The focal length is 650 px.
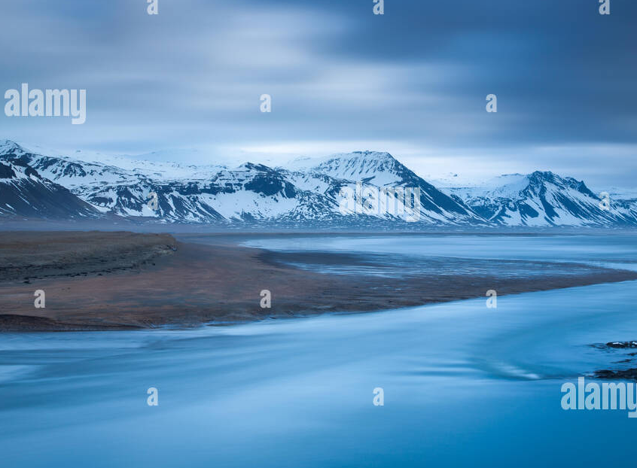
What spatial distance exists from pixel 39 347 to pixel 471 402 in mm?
13658

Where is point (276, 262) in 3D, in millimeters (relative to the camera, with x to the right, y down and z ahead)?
(-3453, 2399, 55534)

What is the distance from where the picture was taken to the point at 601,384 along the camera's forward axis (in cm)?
1662

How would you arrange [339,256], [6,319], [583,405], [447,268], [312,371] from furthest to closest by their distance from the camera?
[339,256]
[447,268]
[6,319]
[312,371]
[583,405]

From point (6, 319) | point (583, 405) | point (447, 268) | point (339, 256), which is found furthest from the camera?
point (339, 256)

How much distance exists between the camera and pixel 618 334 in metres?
24.0

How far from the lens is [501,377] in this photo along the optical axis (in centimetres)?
1831

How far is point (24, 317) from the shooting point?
2484 cm

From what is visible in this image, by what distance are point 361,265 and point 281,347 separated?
3470 centimetres

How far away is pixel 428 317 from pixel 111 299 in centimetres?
1400

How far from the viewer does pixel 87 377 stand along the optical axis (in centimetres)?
1768

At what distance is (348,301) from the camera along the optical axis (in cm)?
3230

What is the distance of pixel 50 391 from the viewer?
16390mm

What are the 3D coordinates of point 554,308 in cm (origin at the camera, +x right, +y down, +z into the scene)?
(1159, 369, 3098)

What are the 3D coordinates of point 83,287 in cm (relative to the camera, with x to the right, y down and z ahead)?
(-1133, 259, 3285)

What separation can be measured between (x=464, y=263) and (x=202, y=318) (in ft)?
129

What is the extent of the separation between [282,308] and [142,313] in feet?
20.2

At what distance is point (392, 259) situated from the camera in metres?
65.4

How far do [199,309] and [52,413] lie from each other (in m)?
13.5

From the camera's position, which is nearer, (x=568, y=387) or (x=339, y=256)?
(x=568, y=387)

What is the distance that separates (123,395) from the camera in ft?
53.2

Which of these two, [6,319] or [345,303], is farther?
[345,303]

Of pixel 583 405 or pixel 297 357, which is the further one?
pixel 297 357
